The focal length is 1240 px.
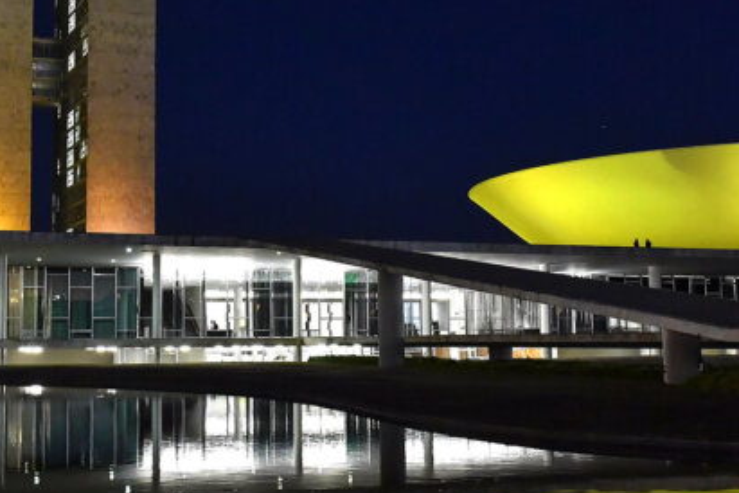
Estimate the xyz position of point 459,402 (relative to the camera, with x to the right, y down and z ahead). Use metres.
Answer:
(1.42, 2.47, 19.78)

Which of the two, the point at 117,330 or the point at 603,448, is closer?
the point at 603,448

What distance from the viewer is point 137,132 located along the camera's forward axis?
2824 inches

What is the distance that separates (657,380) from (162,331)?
28965mm

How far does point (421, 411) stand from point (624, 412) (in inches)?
139

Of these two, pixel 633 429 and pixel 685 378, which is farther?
pixel 685 378

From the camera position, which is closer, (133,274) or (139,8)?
(133,274)

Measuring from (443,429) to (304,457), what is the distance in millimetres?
3556

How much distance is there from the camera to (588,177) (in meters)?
53.4

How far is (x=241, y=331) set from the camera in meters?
48.8

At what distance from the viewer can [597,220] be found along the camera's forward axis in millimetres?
54360

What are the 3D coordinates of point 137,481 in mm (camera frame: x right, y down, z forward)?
(-2189, 2214, 11605)

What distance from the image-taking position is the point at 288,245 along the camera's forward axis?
124 feet

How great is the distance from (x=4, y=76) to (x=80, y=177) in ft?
24.8

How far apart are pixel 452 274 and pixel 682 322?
769 centimetres

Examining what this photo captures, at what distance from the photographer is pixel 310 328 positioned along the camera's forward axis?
51114 mm

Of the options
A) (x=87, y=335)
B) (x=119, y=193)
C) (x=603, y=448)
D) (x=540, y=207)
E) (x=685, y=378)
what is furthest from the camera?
(x=119, y=193)

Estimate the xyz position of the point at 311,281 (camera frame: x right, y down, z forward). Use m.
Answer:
(-2.38, 1.45, 50.94)

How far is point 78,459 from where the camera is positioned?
13513 millimetres

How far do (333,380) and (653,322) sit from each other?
8571mm

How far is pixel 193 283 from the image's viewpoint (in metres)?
48.8

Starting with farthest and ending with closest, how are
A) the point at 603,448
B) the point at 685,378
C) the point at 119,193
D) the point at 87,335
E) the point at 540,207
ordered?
1. the point at 119,193
2. the point at 540,207
3. the point at 87,335
4. the point at 685,378
5. the point at 603,448

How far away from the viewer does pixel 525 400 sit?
1885 cm
